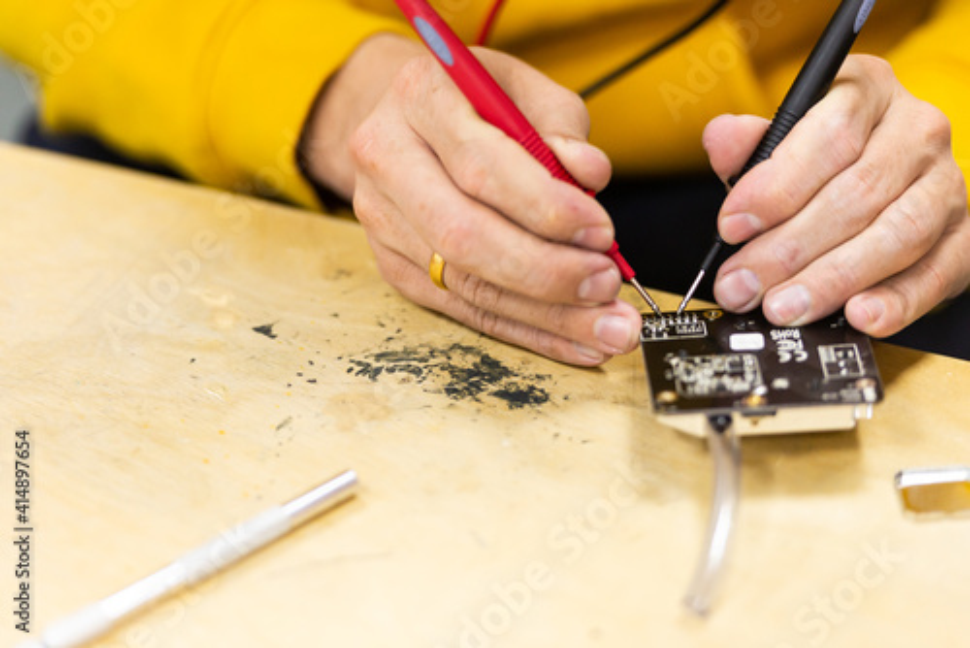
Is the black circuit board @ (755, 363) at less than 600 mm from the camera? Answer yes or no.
Yes
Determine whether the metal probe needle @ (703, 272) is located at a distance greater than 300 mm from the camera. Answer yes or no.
Yes
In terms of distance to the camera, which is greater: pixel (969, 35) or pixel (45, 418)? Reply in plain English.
Between pixel (969, 35) and pixel (45, 418), the object deeper in the scene is pixel (969, 35).
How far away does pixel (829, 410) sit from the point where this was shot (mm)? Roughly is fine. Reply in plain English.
The camera sees pixel (829, 410) at a depth of 368 mm.
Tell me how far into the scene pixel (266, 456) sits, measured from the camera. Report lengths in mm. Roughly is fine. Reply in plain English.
Pixel (266, 456) has a depth from the camera of 387 mm.
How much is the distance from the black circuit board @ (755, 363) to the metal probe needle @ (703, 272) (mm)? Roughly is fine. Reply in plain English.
A straight line from the black circuit board @ (755, 363) to the metal probe needle @ (703, 272) would be 43 mm long.
